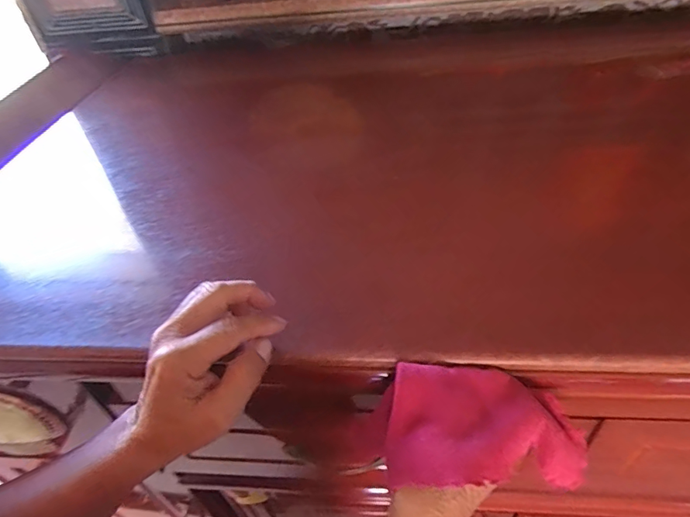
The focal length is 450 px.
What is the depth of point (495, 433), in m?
0.265
